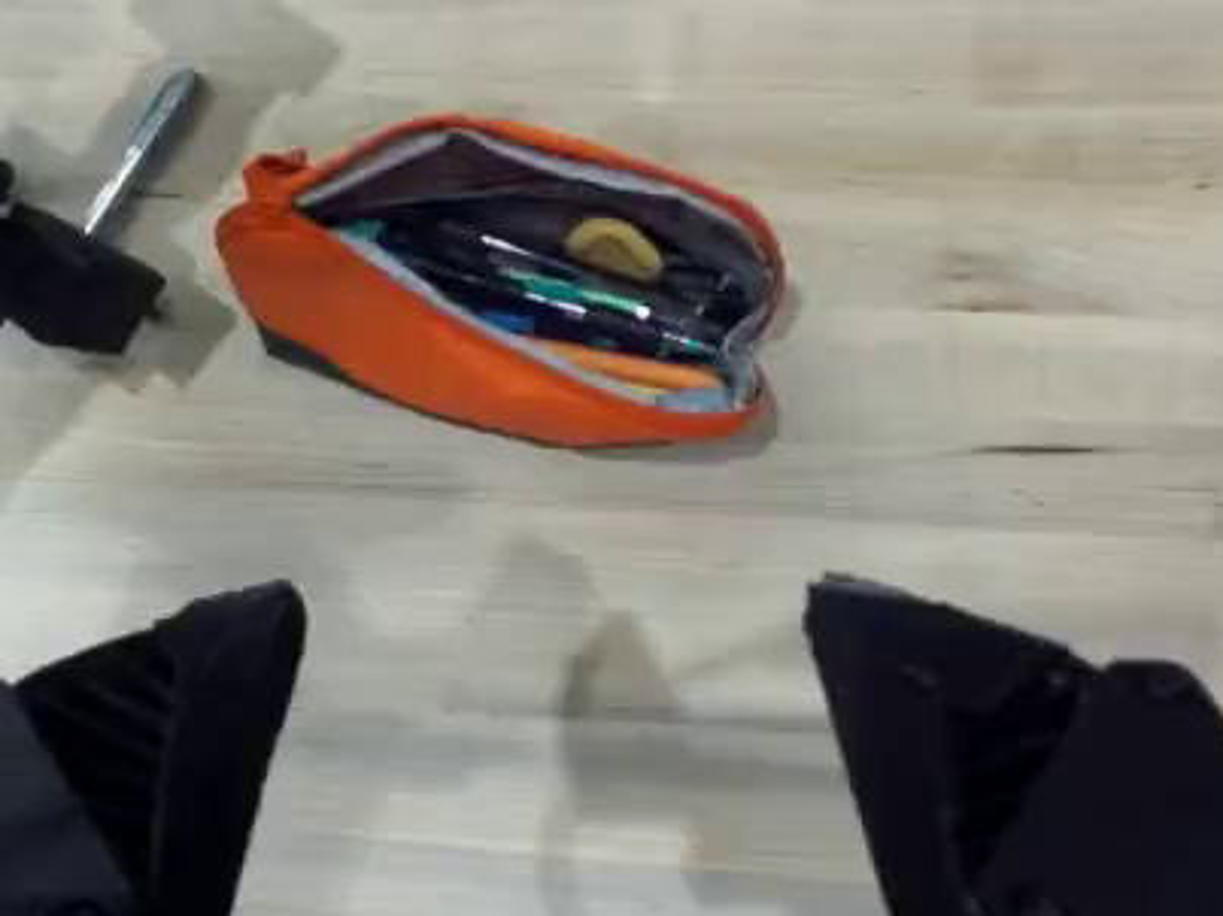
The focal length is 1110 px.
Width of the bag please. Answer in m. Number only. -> 0.113
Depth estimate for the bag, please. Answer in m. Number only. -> 0.436
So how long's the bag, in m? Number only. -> 0.208
